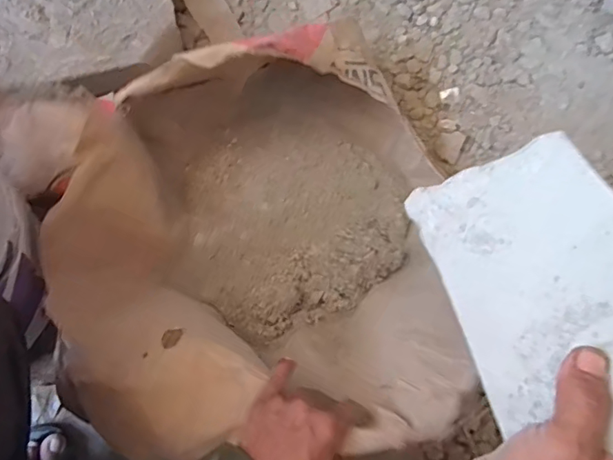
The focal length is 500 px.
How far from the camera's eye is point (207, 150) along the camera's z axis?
697 mm

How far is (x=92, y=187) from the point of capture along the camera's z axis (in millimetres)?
550

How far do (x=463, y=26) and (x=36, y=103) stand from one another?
63.3 centimetres

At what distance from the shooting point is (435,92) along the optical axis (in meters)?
0.796

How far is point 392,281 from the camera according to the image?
25.43 inches

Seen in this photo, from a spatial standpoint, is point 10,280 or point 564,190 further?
point 10,280

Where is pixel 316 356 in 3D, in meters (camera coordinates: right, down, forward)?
(0.006, 0.137, 0.558)

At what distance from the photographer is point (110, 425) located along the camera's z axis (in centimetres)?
45.7

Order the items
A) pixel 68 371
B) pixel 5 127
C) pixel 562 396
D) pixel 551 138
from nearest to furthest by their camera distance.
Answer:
pixel 562 396 → pixel 551 138 → pixel 68 371 → pixel 5 127

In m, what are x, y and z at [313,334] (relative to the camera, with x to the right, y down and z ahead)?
(0.004, 0.120, 0.594)

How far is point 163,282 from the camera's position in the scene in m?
0.649

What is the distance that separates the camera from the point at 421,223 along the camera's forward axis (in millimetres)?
450

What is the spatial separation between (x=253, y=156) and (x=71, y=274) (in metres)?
0.289

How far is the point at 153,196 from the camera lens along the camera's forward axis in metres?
0.624

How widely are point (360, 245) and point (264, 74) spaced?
292 mm

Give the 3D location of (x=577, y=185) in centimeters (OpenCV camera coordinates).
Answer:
(17.6, -3.1, 36.8)

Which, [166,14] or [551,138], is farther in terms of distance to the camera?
[166,14]

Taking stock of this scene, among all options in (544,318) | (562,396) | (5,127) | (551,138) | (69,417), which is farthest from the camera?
(69,417)

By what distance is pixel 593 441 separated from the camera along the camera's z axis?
27.8 cm

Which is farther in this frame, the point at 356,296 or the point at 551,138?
the point at 356,296

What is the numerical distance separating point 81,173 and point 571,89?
0.692 metres

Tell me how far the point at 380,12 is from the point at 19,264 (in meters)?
0.650

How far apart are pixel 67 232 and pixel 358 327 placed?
359mm
